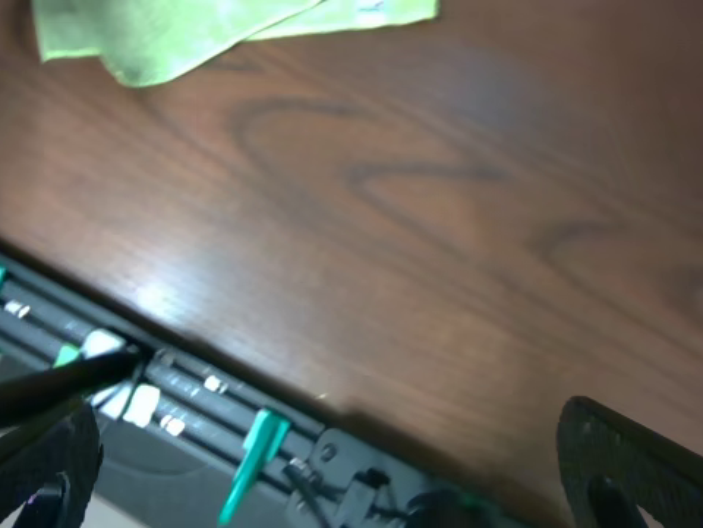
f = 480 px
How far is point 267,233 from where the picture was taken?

Around 0.344 meters.

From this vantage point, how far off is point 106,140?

Around 0.352 meters.

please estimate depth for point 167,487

Around 0.330 meters.

